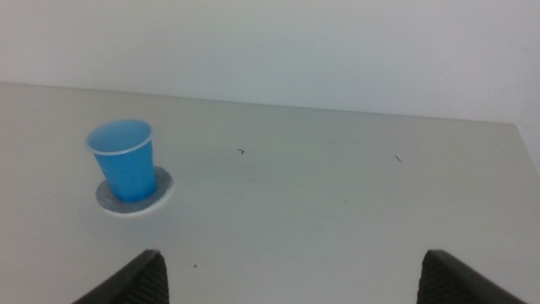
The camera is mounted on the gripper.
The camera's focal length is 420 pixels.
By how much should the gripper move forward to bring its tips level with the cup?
approx. 34.2 centimeters

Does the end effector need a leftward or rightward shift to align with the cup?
left

